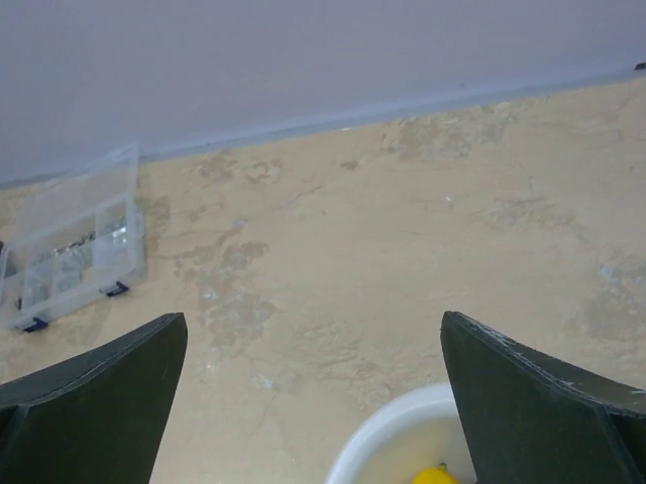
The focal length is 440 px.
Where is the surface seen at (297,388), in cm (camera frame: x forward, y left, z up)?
(42.8, 2.5, -14.4)

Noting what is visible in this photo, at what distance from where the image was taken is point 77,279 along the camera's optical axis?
580 mm

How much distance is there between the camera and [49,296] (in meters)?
0.574

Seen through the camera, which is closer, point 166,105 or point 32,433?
point 32,433

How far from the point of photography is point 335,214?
532 mm

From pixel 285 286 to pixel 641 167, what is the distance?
15.70 inches

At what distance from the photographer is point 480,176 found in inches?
19.92

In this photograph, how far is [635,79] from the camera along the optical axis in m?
0.524

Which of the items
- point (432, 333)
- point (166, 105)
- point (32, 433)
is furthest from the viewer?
point (166, 105)

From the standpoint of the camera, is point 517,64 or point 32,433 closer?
point 32,433

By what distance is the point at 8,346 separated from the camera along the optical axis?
55.3 cm

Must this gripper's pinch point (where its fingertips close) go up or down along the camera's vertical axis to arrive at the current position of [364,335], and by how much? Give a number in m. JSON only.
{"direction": "down", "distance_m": 0.065}

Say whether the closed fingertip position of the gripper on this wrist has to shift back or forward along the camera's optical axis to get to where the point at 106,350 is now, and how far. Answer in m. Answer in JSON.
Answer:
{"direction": "back", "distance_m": 0.046}

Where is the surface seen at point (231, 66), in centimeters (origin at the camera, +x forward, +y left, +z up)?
(56.8, 11.9, 22.8)

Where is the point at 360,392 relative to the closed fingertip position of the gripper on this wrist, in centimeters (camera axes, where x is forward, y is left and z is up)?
(26.2, -3.9, -11.4)

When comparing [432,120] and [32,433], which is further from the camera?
[432,120]

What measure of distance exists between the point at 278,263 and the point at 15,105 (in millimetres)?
482

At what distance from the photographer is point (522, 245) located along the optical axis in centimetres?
44.8

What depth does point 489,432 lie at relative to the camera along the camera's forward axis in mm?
108

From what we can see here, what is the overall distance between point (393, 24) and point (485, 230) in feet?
0.857

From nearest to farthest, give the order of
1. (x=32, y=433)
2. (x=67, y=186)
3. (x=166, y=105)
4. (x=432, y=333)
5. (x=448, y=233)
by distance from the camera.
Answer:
1. (x=32, y=433)
2. (x=432, y=333)
3. (x=448, y=233)
4. (x=166, y=105)
5. (x=67, y=186)

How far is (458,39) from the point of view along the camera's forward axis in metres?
0.524

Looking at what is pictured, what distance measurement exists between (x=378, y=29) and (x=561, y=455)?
0.528 m

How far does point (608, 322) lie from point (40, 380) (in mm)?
435

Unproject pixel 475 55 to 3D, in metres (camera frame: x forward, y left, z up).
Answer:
(0.540, -0.187, 0.228)

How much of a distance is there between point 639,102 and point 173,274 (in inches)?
23.16

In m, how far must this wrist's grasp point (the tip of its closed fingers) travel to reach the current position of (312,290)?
0.335
